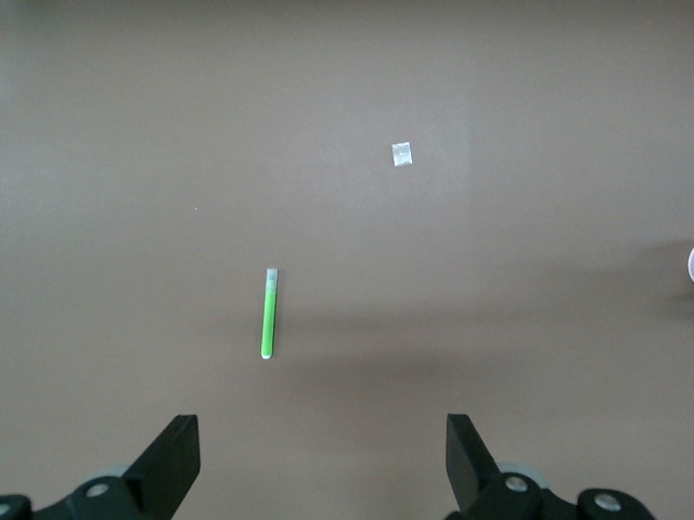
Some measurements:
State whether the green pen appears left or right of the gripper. left
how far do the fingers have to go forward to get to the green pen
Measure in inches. 17.2 inches
